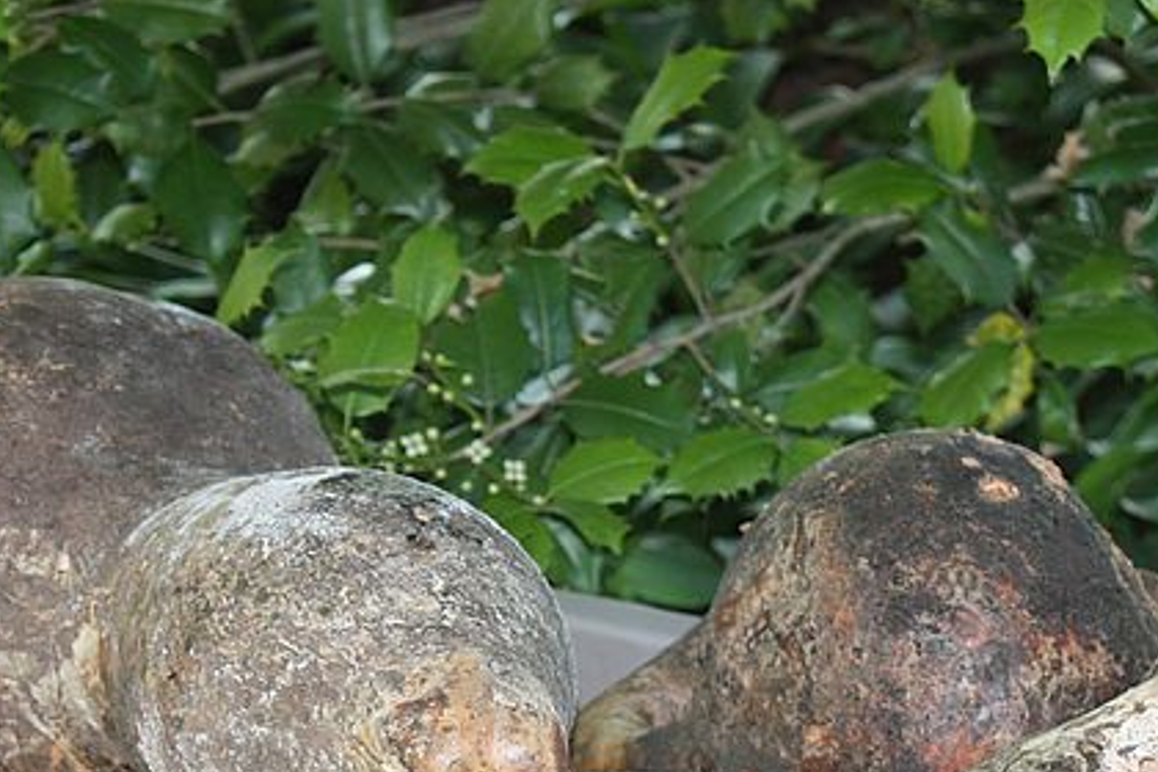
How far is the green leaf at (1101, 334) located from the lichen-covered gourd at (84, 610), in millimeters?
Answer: 484mm
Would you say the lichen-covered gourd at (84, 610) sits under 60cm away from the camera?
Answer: nope
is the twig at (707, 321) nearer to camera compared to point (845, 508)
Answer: nope
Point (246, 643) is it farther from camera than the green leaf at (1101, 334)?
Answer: nope
